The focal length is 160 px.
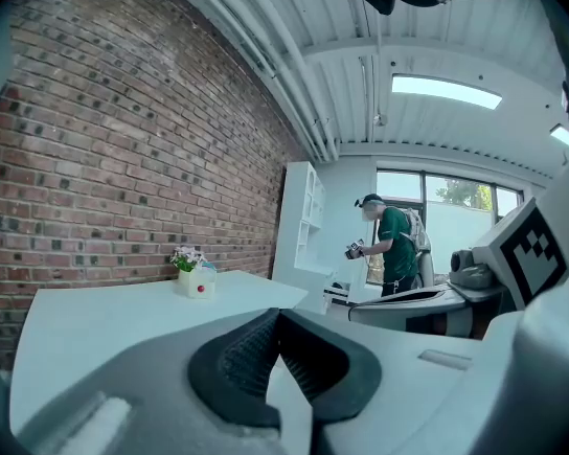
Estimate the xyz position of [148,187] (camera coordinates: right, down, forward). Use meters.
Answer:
(-0.635, -0.195, 0.584)

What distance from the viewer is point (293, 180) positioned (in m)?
1.665

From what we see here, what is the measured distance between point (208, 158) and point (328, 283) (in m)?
1.515

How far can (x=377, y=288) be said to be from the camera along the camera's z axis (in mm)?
2281

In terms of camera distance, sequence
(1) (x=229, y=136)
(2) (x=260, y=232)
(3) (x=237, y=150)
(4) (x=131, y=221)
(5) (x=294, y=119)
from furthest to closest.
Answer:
1. (5) (x=294, y=119)
2. (2) (x=260, y=232)
3. (3) (x=237, y=150)
4. (1) (x=229, y=136)
5. (4) (x=131, y=221)

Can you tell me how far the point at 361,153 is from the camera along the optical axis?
95.58 inches

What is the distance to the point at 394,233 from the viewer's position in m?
1.064

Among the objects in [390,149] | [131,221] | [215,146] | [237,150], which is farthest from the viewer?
[390,149]

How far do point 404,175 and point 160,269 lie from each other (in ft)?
11.551

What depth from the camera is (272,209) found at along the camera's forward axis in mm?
1651

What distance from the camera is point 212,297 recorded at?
0.628 m

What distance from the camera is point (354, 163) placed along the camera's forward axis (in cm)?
257.7

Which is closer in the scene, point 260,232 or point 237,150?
point 237,150

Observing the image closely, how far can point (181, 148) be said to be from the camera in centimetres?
70.7

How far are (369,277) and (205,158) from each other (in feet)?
9.416

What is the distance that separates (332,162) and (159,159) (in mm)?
2692

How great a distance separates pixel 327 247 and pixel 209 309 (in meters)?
2.269

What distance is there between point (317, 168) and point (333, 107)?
1121mm

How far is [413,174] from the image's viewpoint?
7.702 feet

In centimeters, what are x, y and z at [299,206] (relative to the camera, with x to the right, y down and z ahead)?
(15.6, -21.5, 160.7)

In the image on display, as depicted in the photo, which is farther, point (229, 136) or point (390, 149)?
point (390, 149)

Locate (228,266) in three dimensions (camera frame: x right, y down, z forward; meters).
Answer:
(-0.428, 0.297, 1.142)

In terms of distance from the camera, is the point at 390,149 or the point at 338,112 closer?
the point at 338,112
